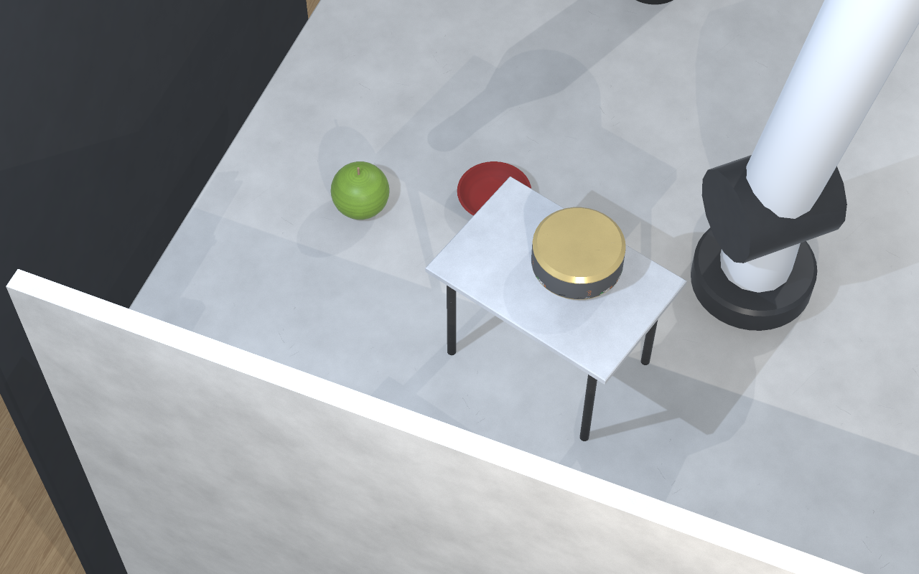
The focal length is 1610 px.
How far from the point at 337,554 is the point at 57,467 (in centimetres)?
58.3

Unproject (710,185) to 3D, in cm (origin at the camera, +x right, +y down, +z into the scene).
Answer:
(24.0, -9.7, 154.0)

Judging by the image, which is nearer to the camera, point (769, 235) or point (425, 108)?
point (769, 235)

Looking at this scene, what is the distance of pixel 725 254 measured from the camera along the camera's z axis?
5.258ft

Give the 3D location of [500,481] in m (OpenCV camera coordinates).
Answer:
(0.034, 0.161, 1.327)

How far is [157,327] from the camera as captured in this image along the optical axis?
1.377m

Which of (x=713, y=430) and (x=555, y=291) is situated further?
(x=713, y=430)

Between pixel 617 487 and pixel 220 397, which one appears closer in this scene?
pixel 617 487

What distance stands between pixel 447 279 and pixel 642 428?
25.2cm

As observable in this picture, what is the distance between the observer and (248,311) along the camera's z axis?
1638 millimetres

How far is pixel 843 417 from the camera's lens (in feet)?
5.151

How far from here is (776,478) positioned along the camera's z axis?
1533 millimetres

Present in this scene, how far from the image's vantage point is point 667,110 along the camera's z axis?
5.852 ft

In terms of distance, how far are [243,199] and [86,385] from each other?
11.96 inches

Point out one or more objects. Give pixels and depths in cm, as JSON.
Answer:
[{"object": "can", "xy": [578, 253], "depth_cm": 145.5}]

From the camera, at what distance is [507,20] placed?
1.858 m

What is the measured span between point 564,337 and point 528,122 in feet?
1.309

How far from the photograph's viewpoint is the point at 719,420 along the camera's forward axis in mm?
1569
